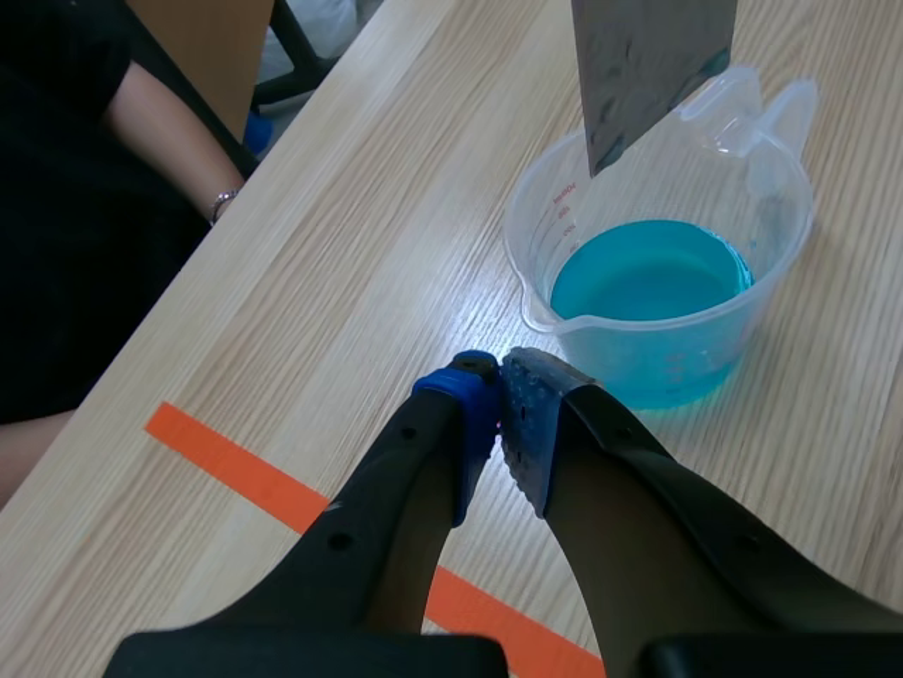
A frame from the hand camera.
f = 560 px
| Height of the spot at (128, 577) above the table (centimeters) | 0.0 |
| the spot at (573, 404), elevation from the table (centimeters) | 14.0 |
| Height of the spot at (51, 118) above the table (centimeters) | 3.4 |
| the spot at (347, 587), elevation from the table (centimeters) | 17.4 |
